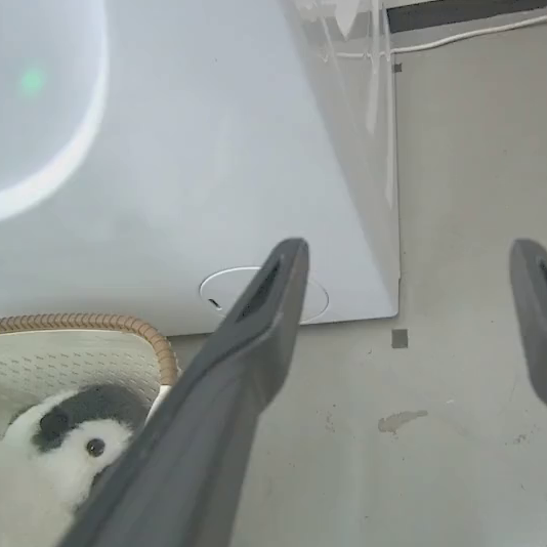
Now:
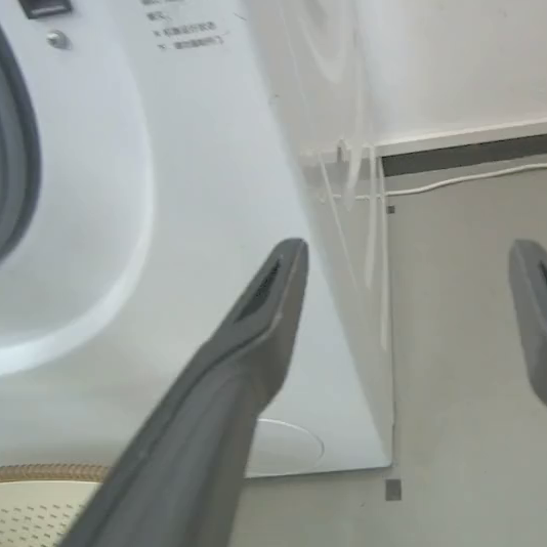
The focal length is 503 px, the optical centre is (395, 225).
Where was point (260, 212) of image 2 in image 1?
[230, 12]
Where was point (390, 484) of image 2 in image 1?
[397, 333]
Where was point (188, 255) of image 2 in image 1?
[155, 73]
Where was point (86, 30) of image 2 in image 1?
out of view
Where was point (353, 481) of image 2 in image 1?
[360, 331]
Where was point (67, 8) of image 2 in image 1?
out of view
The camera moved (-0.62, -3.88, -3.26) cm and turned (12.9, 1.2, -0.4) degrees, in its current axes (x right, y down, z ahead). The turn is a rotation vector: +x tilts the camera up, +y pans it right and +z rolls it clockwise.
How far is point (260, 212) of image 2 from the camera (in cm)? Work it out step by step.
Same point in image 1: (230, 12)
Lens distortion: small
Without the rotation = (230, 12) rotated by (-12.9, -1.2, 0.4) degrees = (230, 134)
Parallax in y = 134 - 212 = -78 px
Pixels from centre = 134 - 225 = -91 px
Depth = (focal length * move down - pixels from centre * move ahead) / parallax = (503 * (-3.88) - (-91) * (-3.26)) / (-78) = (-1951.64 - 296.66) / (-78) = -2248.3 / (-78) = 28.8 cm
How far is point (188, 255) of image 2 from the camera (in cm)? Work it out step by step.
Same point in image 1: (155, 73)
Lens distortion: small
Without the rotation = (155, 73) rotated by (-12.9, -1.2, 0.4) degrees = (153, 188)
Parallax in y = 188 - 255 = -67 px
Pixels from centre = 188 - 225 = -37 px
Depth = (focal length * move down - pixels from centre * move ahead) / parallax = (503 * (-3.88) - (-37) * (-3.26)) / (-67) = (-1951.64 - 120.62) / (-67) = -2072.26 / (-67) = 30.9 cm
